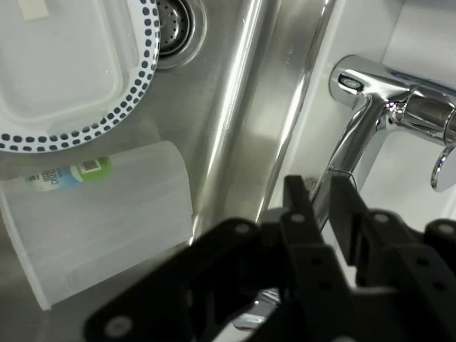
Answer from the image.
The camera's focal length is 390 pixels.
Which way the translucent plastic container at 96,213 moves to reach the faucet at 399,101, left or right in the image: right.
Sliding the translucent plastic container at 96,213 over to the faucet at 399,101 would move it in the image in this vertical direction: up.
